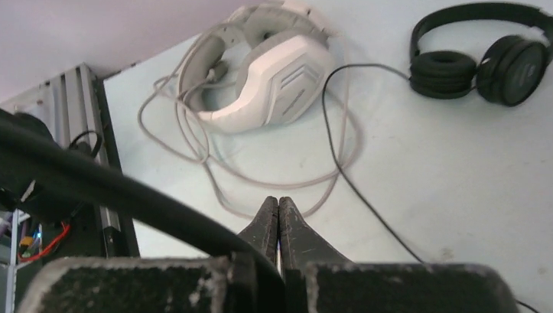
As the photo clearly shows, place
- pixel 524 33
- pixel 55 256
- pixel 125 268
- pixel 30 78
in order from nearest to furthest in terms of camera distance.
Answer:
pixel 125 268
pixel 55 256
pixel 524 33
pixel 30 78

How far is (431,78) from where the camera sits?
1.156 ft

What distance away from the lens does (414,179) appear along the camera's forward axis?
33.3cm

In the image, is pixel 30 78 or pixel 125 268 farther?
pixel 30 78

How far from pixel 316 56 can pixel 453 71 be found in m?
0.145

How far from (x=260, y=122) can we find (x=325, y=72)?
0.092 metres

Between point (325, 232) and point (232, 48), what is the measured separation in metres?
0.341

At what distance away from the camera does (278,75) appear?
345 millimetres

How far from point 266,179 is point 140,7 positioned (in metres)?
0.422

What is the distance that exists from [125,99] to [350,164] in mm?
371

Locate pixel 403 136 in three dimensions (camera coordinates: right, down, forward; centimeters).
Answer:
(14.1, -2.2, 36.6)

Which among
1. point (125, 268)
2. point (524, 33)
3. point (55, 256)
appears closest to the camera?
point (125, 268)

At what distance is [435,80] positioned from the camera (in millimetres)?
351

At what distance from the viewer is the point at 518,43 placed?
32.0 cm

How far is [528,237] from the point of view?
279mm

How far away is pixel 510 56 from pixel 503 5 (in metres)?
0.152

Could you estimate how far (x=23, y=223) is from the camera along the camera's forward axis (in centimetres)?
42.6

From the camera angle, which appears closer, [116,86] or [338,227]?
[338,227]

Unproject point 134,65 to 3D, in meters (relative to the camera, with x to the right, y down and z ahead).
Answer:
(-0.258, -0.165, 0.600)

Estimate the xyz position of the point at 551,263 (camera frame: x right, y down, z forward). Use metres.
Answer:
(0.227, 0.088, 0.264)

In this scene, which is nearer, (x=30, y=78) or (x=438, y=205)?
(x=438, y=205)

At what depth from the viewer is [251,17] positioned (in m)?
0.417

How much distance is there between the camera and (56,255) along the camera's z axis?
1.210ft
